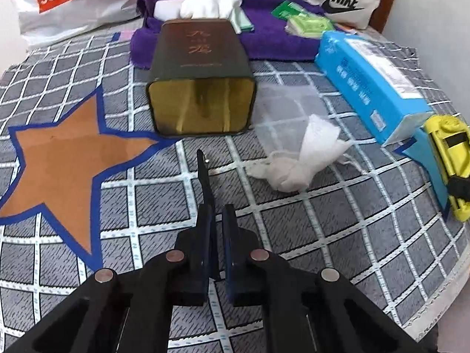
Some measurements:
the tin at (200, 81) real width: 74mm.
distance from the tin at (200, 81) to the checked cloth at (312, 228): 133mm.
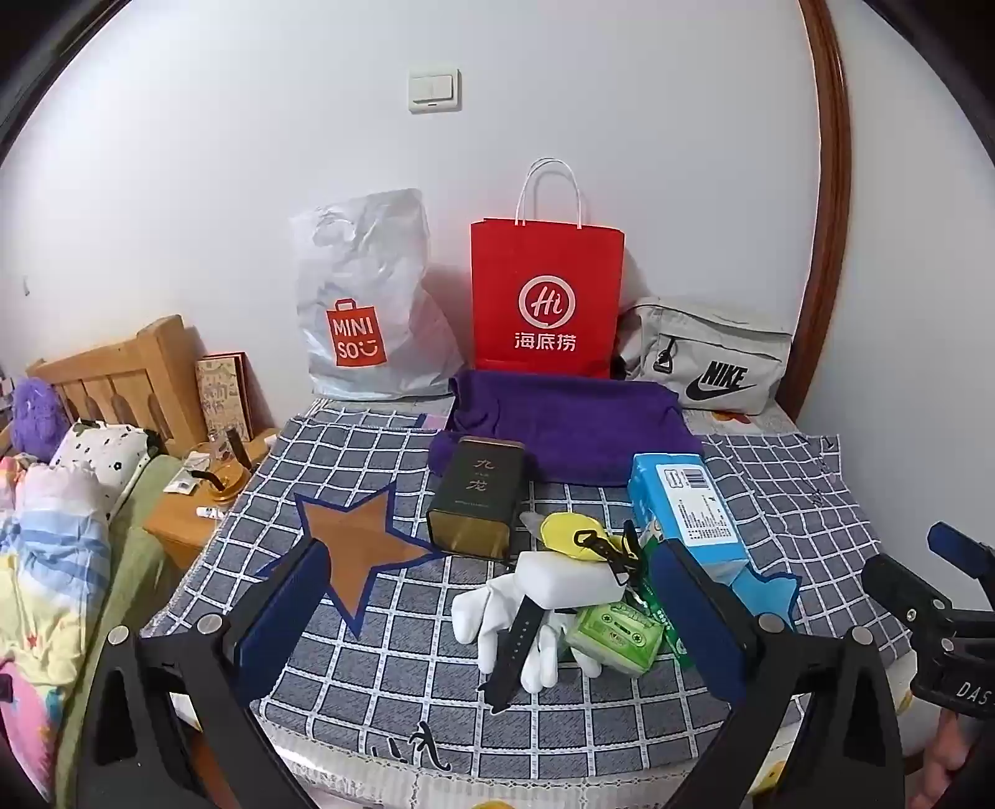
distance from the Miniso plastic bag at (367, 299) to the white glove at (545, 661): 469mm.
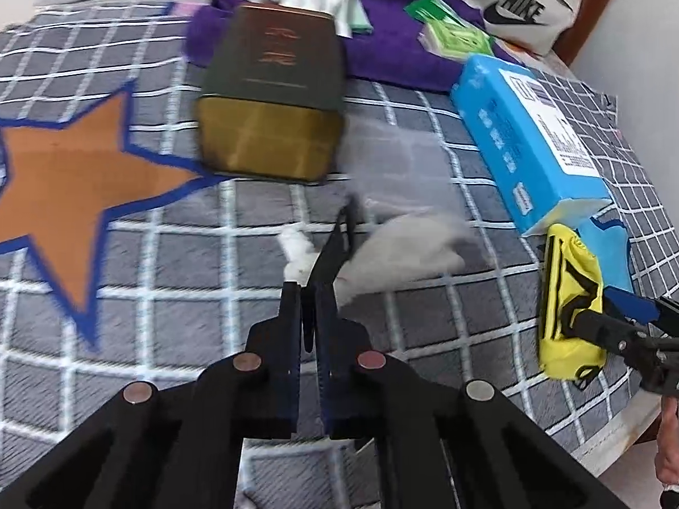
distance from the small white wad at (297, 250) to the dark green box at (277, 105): 78mm.
